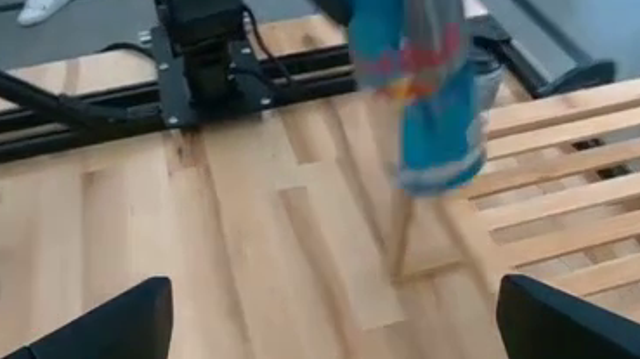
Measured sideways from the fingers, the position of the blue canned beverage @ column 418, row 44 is 1.6 in to the right.
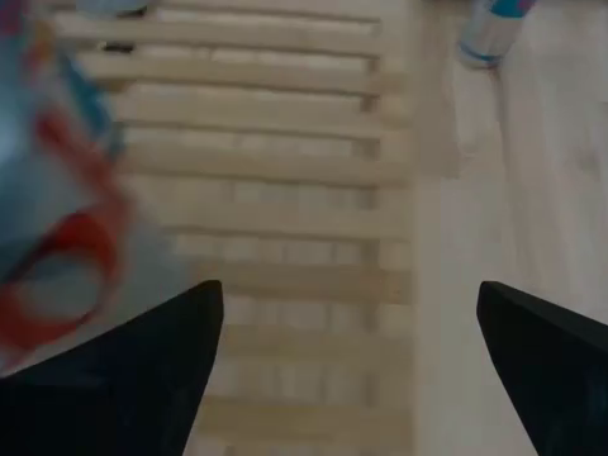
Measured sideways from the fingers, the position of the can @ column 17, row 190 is 3.2 in to the left.
